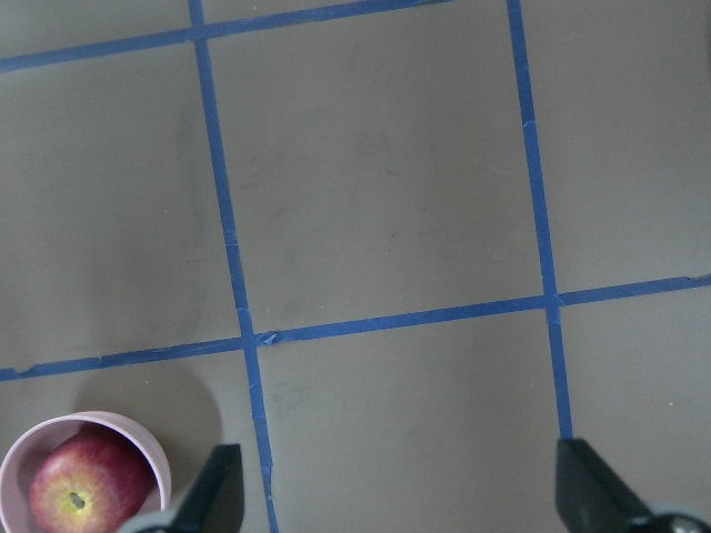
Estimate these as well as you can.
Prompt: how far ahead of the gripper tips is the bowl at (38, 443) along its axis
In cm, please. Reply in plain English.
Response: The bowl lies ahead of the gripper tips, along the gripper axis, by 20.6 centimetres.

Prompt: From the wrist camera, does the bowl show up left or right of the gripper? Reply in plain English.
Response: Relative to the gripper, the bowl is on the left.

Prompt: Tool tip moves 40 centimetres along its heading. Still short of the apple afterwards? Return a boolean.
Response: false

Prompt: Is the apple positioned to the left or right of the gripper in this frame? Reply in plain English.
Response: Relative to the end effector, the apple falls on the left.

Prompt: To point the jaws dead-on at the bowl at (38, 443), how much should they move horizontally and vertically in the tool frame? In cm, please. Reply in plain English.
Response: The sideways and vertical offset from the gripper's axis to the bowl at (38, 443) is 24.9 centimetres left and 9.4 centimetres down.

